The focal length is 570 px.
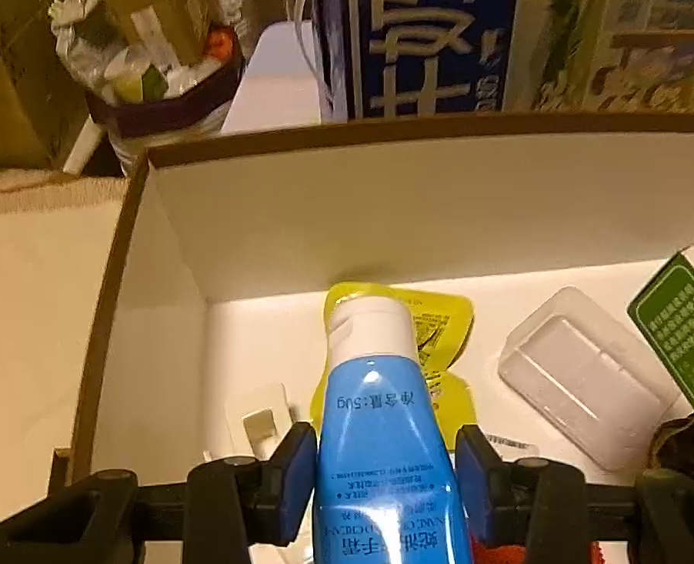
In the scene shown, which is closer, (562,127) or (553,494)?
(553,494)

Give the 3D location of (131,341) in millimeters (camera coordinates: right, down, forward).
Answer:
(-85, 23, 214)

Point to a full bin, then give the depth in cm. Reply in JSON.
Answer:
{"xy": [147, 48], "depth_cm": 89.0}

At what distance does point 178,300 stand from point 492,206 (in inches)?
6.52

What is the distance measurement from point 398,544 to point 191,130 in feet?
3.088

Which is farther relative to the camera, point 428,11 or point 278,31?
point 278,31

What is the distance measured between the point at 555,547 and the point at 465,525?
6.7cm

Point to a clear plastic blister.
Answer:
[571, 380]

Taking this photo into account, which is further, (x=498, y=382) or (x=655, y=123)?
(x=498, y=382)

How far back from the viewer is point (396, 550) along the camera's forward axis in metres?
0.128

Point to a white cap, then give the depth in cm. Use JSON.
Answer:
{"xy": [375, 328], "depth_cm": 16.5}

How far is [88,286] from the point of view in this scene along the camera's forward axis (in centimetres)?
73.7

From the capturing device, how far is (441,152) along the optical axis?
256 millimetres

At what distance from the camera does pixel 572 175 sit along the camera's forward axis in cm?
26.9

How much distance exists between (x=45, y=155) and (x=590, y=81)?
94.0cm

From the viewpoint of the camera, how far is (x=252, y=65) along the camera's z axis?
19.81 inches

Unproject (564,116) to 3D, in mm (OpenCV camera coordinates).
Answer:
(98, -77, 242)

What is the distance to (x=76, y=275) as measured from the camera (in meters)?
0.751

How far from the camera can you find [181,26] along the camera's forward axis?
2.947ft

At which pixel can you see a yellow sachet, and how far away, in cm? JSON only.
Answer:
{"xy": [442, 322], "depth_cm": 30.1}

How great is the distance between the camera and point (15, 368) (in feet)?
2.159
